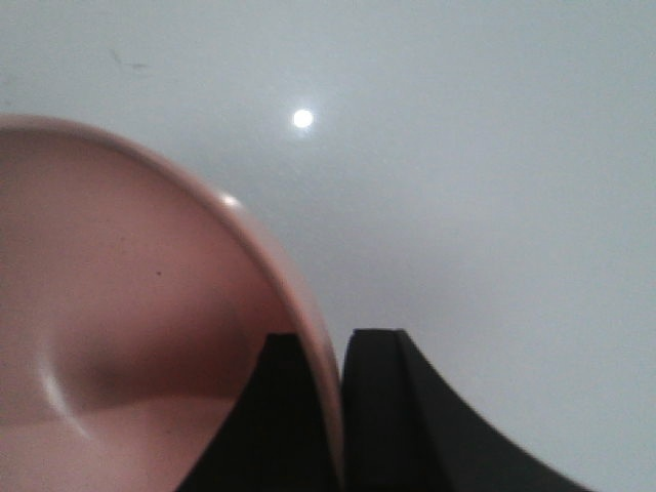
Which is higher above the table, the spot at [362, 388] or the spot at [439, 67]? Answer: The spot at [362, 388].
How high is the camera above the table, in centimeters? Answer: Approx. 27.8 cm.
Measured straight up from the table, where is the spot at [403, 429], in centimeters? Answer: Approx. 18.8 cm.
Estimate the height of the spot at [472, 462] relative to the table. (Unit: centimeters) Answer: Approx. 20.0 cm.
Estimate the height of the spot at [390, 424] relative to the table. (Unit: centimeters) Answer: Approx. 18.8 cm.
